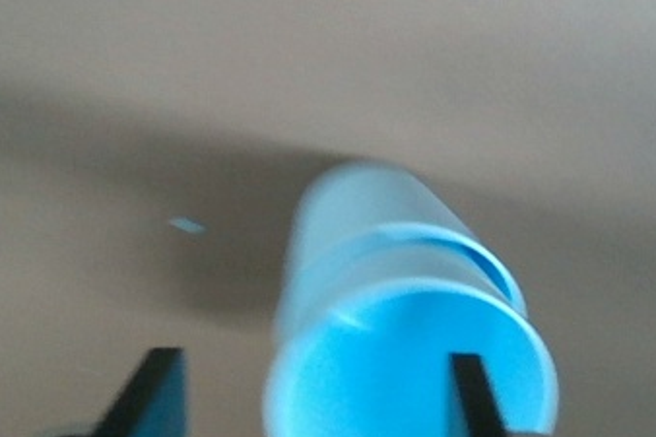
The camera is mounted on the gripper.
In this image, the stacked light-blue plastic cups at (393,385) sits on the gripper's right.
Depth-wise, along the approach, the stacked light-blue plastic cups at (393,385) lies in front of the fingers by 58 millimeters.
